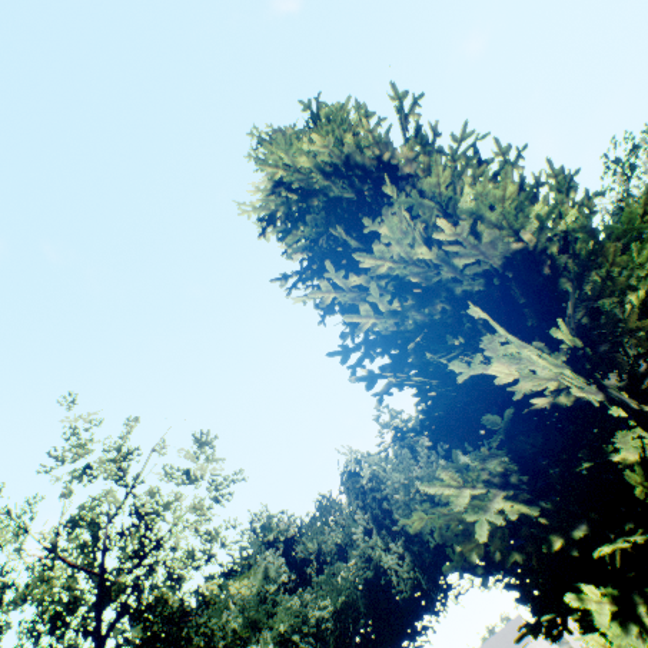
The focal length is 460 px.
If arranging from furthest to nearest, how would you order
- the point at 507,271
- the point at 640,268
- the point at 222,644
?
the point at 222,644 > the point at 507,271 > the point at 640,268

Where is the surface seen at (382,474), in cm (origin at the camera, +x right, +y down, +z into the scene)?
(506, 1292, 3811)

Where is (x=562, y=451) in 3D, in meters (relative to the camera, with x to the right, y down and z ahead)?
(3.61, 1.92, 6.67)

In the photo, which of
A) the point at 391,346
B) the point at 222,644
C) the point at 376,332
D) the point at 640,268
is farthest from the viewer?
the point at 222,644

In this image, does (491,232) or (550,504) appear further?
(491,232)

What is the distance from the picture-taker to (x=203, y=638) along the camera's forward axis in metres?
38.0

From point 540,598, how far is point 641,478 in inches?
205

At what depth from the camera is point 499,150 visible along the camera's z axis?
35.8 ft

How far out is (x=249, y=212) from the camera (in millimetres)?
15776

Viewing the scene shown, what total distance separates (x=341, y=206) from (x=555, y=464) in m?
8.93

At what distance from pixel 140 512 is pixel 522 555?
2064 cm

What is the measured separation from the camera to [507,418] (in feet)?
21.0

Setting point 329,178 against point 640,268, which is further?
point 329,178

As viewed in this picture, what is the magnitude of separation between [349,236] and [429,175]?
256 centimetres

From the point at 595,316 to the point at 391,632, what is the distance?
4975 cm

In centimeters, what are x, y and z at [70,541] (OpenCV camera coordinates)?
(-1129, 970, 1978)

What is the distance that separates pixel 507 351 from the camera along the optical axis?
6.69 metres

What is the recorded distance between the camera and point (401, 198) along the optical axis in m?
10.2

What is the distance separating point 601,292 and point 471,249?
251 centimetres

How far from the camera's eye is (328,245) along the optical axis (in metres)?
12.9

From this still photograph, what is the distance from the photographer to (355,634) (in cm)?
4608

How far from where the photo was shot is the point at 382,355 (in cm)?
1164

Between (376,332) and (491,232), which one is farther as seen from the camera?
(376,332)
